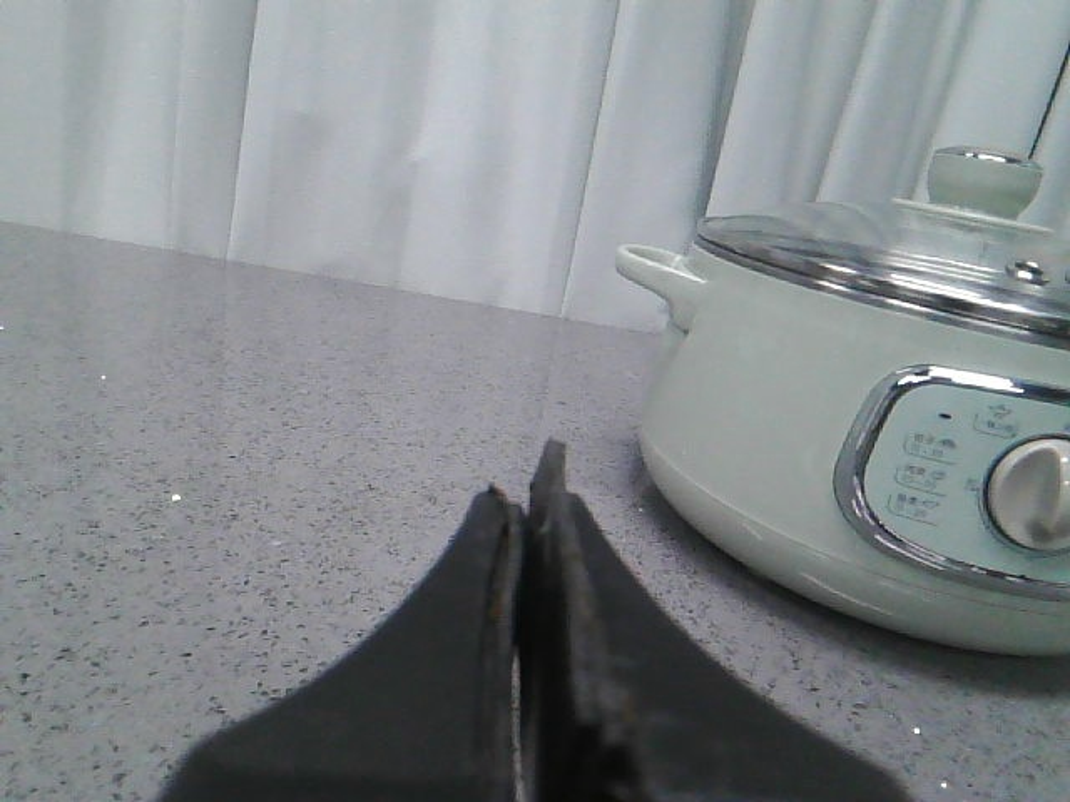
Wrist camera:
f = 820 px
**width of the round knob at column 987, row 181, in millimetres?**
26

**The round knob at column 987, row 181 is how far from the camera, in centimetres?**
36

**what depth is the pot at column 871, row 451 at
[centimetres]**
29

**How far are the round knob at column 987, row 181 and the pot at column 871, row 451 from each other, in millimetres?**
149

